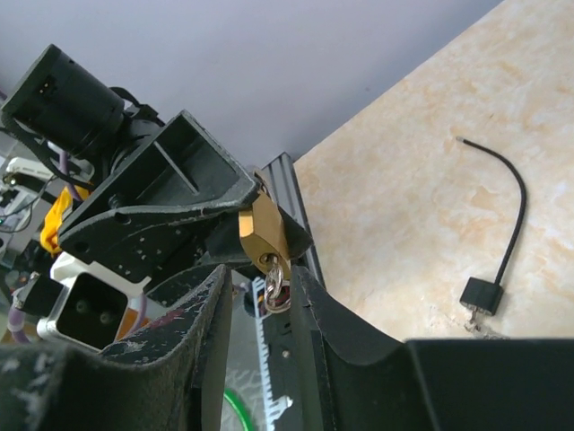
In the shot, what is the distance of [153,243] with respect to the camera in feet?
0.758

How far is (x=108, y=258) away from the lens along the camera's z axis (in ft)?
0.729

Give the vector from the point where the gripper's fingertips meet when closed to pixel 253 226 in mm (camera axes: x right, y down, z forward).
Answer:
(-4, -17, 7)

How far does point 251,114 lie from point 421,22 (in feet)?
1.150

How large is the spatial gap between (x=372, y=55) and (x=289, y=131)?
0.709 ft

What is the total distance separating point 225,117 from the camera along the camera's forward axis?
770 millimetres

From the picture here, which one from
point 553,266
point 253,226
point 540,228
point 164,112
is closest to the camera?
point 253,226

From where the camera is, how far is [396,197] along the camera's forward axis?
57.9 cm

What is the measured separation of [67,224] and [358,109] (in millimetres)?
689

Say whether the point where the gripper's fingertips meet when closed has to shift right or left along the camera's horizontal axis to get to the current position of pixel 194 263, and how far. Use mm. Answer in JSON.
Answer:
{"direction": "left", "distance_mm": 47}

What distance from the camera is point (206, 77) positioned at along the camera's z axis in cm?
71.0

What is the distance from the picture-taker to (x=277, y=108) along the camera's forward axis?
2.540ft

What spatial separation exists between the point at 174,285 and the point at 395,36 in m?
0.655

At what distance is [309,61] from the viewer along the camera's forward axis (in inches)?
28.30

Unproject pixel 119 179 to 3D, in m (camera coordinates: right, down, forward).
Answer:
(-0.090, -0.020, 0.206)

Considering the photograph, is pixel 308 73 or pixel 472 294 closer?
pixel 472 294

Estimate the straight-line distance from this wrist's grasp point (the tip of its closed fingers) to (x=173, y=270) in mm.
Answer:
113

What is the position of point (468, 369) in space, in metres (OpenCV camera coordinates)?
(0.015, 0.013, 0.033)

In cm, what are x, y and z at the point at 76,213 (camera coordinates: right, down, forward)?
(-11.6, -0.1, 20.8)

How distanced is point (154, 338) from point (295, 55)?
70.7 centimetres

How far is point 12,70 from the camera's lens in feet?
2.133

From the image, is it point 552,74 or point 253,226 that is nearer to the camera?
point 253,226

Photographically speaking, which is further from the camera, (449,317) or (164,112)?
(164,112)

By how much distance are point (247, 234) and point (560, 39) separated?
0.595 metres

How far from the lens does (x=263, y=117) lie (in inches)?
30.78

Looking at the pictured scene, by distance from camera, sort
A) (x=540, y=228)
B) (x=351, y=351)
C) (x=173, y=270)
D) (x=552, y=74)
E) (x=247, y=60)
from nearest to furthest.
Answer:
(x=351, y=351) < (x=173, y=270) < (x=540, y=228) < (x=552, y=74) < (x=247, y=60)

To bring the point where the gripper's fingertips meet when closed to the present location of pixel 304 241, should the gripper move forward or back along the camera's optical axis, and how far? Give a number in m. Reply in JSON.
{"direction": "forward", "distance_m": 0.040}
